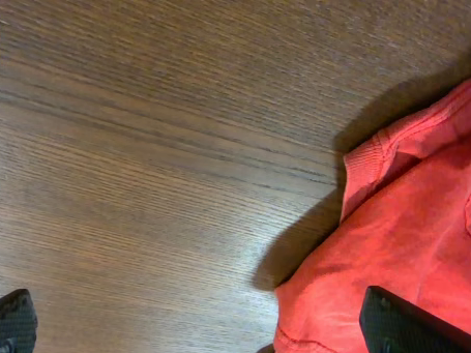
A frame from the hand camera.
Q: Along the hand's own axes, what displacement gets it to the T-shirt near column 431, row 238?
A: Right: 4.9 inches; down: 1.2 inches; forward: 3.0 inches.
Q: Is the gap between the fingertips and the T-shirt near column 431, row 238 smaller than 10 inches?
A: Yes.
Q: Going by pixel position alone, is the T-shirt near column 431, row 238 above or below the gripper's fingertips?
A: Above.
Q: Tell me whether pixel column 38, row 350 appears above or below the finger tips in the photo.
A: Below.
